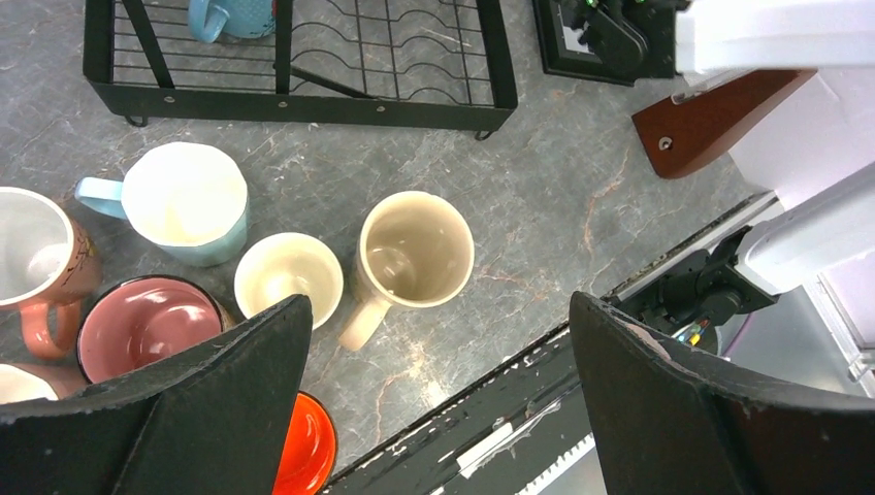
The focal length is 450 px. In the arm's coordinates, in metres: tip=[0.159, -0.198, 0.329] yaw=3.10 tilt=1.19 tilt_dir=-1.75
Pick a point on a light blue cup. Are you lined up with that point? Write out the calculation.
Light blue cup: pixel (181, 198)
Going straight down, the gripper lands at: (351, 348)
Gap right in the picture ≈ -0.150 m
Gap up in the picture ≈ 0.137 m
Picture right, in the arm's axes = (cos(yaw), sin(yaw)) = (cos(3.10), sin(3.10)) = (-0.999, 0.042)
Picture up, in the arm's axes = (-sin(yaw), cos(yaw)) = (-0.042, -0.999)
Move = gap right · picture right + gap up · picture up = -0.150 · (-0.999, 0.042) + 0.137 · (-0.042, -0.999) = (0.144, -0.143) m
Goal = tip + move = (0.159, -0.198) + (0.144, -0.143) = (0.303, -0.341) m
Distance to move = √(0.144² + (-0.143)²) = 0.203 m
Lined up (within 0.02 m)? 0.203 ≥ 0.02, so no
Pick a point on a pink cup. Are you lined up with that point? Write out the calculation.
Pink cup: pixel (156, 315)
Going straight down, the gripper lands at: (351, 348)
Gap right in the picture ≈ -0.157 m
Gap up in the picture ≈ 0.032 m
Picture right, in the arm's axes = (cos(yaw), sin(yaw)) = (cos(3.10), sin(3.10)) = (-0.999, 0.042)
Picture up, in the arm's axes = (-sin(yaw), cos(yaw)) = (-0.042, -0.999)
Move = gap right · picture right + gap up · picture up = -0.157 · (-0.999, 0.042) + 0.032 · (-0.042, -0.999) = (0.155, -0.039) m
Goal = tip + move = (0.159, -0.198) + (0.155, -0.039) = (0.314, -0.237) m
Distance to move = √(0.155² + (-0.039)²) = 0.160 m
Lined up (within 0.02 m)? 0.160 ≥ 0.02, so no
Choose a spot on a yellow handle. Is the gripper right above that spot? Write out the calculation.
Yellow handle: pixel (368, 314)
Going straight down, the gripper lands at: (351, 348)
Gap right in the picture ≈ 0.010 m
Gap up in the picture ≈ 0.024 m
Picture right, in the arm's axes = (cos(yaw), sin(yaw)) = (cos(3.10), sin(3.10)) = (-0.999, 0.042)
Picture up, in the arm's axes = (-sin(yaw), cos(yaw)) = (-0.042, -0.999)
Move = gap right · picture right + gap up · picture up = 0.010 · (-0.999, 0.042) + 0.024 · (-0.042, -0.999) = (-0.011, -0.024) m
Goal = tip + move = (0.159, -0.198) + (-0.011, -0.024) = (0.148, -0.222) m
Distance to move = √((-0.011)² + (-0.024)²) = 0.026 m
Lined up (within 0.02 m)? 0.026 ≥ 0.02, so no
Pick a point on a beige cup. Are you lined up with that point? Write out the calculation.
Beige cup: pixel (414, 255)
Going straight down, the gripper lands at: (351, 348)
Gap right in the picture ≈ 0.070 m
Gap up in the picture ≈ 0.100 m
Picture right, in the arm's axes = (cos(yaw), sin(yaw)) = (cos(3.10), sin(3.10)) = (-0.999, 0.042)
Picture up, in the arm's axes = (-sin(yaw), cos(yaw)) = (-0.042, -0.999)
Move = gap right · picture right + gap up · picture up = 0.070 · (-0.999, 0.042) + 0.100 · (-0.042, -0.999) = (-0.074, -0.097) m
Goal = tip + move = (0.159, -0.198) + (-0.074, -0.097) = (0.085, -0.295) m
Distance to move = √((-0.074)² + (-0.097)²) = 0.122 m
Lined up (within 0.02 m)? 0.122 ≥ 0.02, so no
